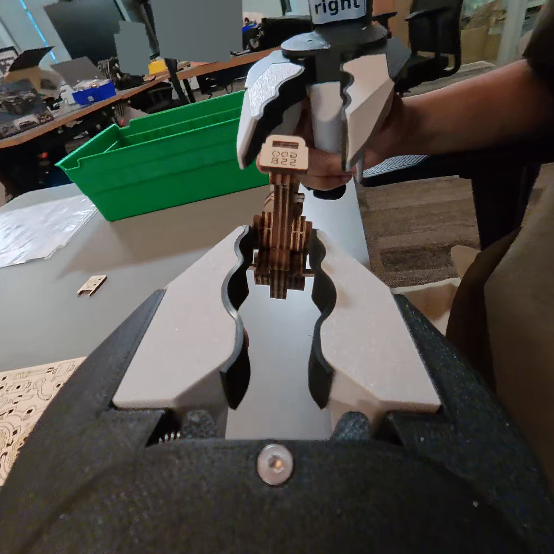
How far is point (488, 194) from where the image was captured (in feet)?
1.16

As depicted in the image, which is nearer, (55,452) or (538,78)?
(55,452)

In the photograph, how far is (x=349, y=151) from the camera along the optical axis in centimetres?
12.9

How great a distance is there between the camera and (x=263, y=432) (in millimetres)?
189

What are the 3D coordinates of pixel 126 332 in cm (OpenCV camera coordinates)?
(-3.9, 1.4, 8.1)

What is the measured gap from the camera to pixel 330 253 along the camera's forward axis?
0.11 meters

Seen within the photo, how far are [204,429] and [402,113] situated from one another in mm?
304

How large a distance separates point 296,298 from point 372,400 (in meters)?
0.20

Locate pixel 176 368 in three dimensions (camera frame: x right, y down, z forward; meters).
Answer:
(-0.023, 0.021, 0.072)

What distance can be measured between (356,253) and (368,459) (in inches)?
9.90

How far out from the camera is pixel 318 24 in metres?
0.21

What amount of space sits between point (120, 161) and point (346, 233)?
0.32 meters

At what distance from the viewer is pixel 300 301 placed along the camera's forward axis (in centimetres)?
26.0

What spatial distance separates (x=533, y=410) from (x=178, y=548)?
6.93 inches

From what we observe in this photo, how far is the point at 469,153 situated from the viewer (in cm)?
31.7

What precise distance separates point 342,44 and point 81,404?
22.6cm

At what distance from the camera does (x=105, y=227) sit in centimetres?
46.3

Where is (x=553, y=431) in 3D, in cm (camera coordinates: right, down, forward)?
(12.4, 6.8, 13.8)

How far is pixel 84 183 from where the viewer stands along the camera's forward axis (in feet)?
1.39
